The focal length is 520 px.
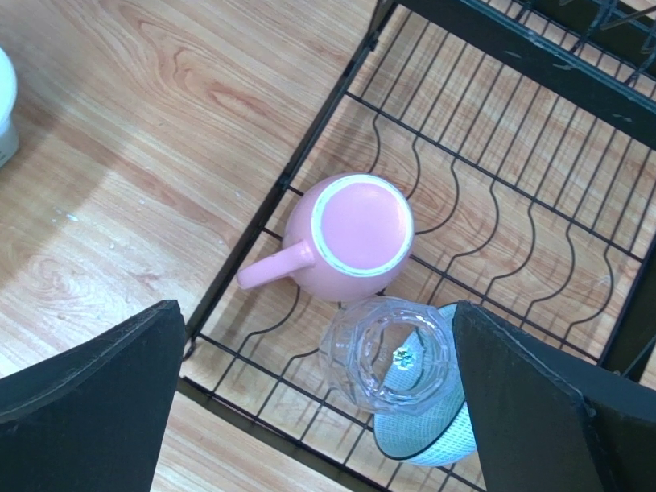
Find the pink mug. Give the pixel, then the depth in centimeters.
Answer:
(350,237), 28.7 centimeters

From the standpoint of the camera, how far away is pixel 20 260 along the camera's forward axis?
38.7cm

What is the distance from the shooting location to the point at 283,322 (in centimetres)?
39.2

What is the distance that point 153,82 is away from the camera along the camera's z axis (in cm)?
42.0

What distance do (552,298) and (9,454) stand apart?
0.417 meters

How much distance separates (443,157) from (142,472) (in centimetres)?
36.7

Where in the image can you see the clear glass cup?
[381,353]

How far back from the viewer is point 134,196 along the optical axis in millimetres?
404

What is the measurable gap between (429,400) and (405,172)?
0.647ft

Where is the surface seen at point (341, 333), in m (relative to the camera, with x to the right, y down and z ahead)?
(0.008, 0.051, 0.304)

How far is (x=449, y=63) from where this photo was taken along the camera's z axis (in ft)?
1.470

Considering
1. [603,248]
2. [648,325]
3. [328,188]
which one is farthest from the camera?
[603,248]

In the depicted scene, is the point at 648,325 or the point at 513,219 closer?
the point at 648,325

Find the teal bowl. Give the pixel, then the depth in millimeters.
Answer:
[428,431], 301 millimeters

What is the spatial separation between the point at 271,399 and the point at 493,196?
0.793ft

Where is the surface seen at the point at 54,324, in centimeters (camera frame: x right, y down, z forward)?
(-20.5, 5.8, 38.3)

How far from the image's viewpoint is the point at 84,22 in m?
0.421

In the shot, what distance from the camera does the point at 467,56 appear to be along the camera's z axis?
1.477 feet

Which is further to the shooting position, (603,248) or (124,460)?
(603,248)

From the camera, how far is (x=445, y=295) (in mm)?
407
